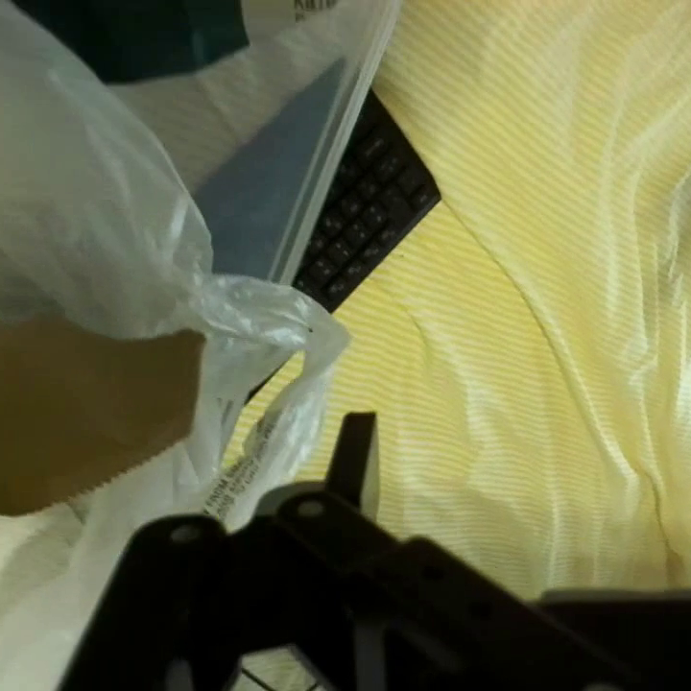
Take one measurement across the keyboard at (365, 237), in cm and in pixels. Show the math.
True span ≈ 13.0 cm
Endpoints: (337, 306), (406, 140)
Span in the image = √((406 − 337)² + (306 − 140)²) = 180 px
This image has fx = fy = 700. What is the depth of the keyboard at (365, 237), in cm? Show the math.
Depth = focal length × true span ÷ span in the image = 700 × 13.0 ÷ 180 = 50.6 cm
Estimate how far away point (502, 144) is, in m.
0.57
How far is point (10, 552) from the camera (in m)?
0.23
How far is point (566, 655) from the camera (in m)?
0.07
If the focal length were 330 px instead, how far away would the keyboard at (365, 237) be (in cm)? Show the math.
Depth = focal length × true span ÷ span in the image = 330 × 13.0 ÷ 180 = 23.8 cm
